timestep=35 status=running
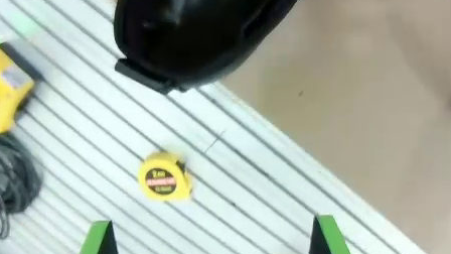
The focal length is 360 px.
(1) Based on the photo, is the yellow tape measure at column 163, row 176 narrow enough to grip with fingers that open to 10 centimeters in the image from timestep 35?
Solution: yes
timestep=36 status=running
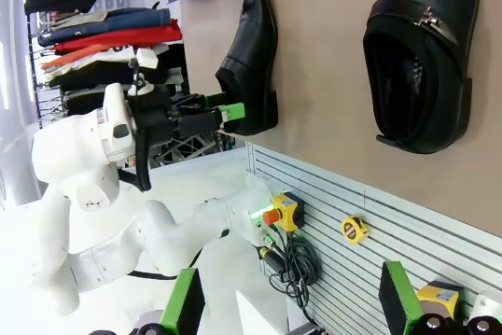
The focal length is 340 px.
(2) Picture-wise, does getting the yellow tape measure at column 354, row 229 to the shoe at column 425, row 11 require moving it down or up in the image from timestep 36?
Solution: up
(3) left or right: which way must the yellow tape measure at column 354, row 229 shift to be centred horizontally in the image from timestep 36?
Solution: left
